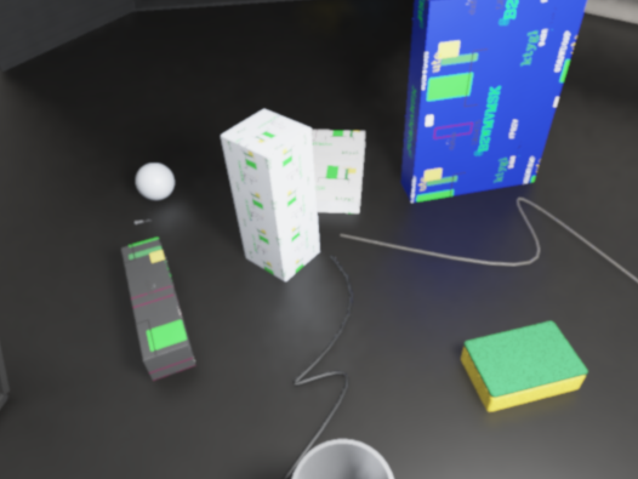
- From where this photo was taken, how far away is the box at (157, 309)?
- Roughly 626 millimetres.
- Nearer to camera: the spot at (77, 403), or the spot at (83, 308)?
- The spot at (77, 403).
- How far from the camera would you say the sponge at (522, 365) is?
- Roughly 554 millimetres.
- Which of the spot at (546, 320) and the spot at (540, 391) is at the greater distance from the camera?
- The spot at (546, 320).
